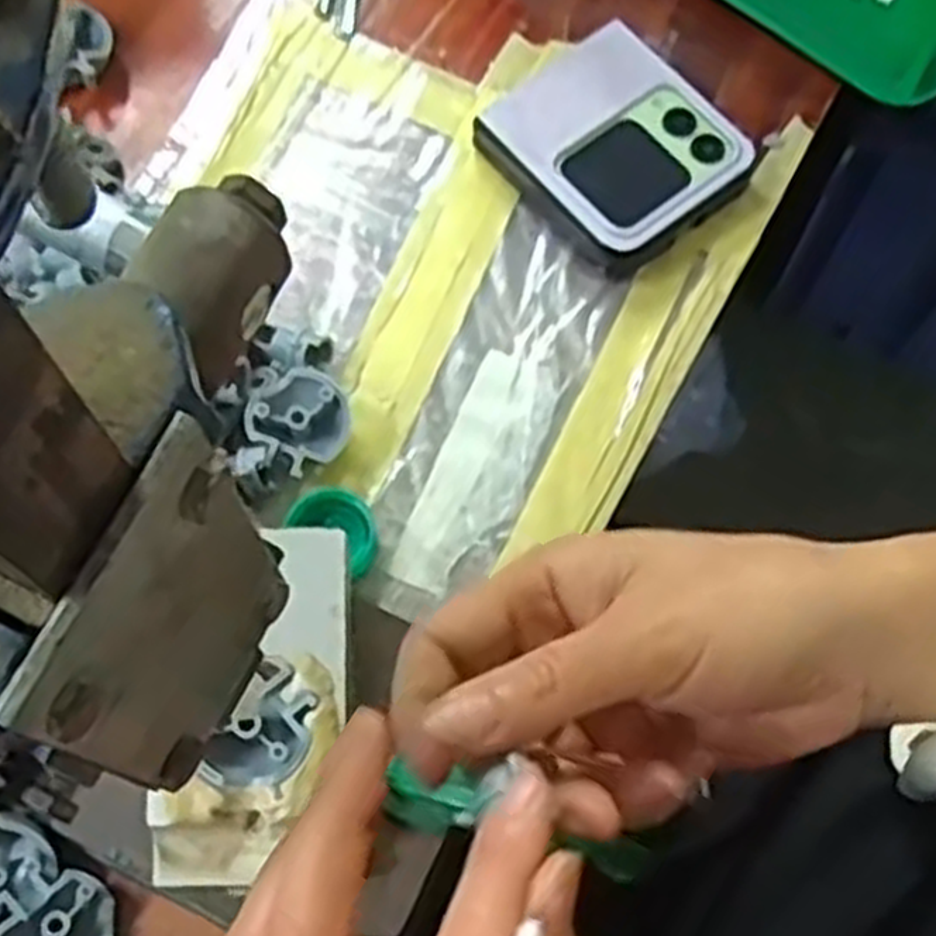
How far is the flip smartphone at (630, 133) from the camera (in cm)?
42.8
